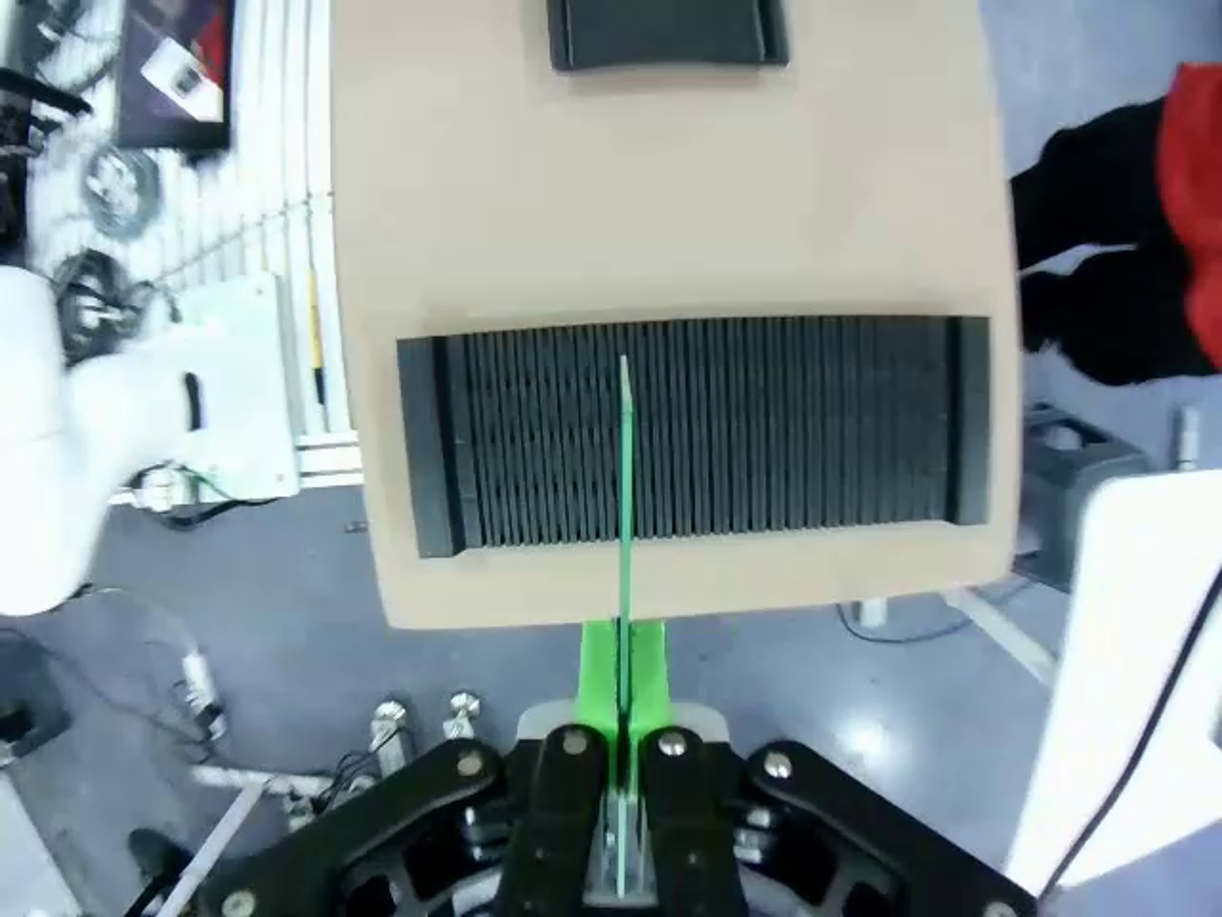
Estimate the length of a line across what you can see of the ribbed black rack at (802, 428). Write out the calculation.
Physical size ≈ 17.7 cm
Opposite edges: (691, 319), (705, 536)
Size in pixels = sqrt((705 - 691)^2 + (536 - 319)^2) = 217 px
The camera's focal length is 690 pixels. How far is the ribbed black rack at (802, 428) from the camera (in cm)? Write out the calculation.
Depth = focal length * physical size / size in pixels = 690 * 17.7 / 217 = 56.3 cm
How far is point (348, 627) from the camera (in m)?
1.58
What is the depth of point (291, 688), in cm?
163.6
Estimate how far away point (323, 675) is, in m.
1.62
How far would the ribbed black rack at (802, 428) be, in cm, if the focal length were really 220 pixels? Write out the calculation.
Depth = focal length * physical size / size in pixels = 220 * 17.7 / 217 = 17.9 cm
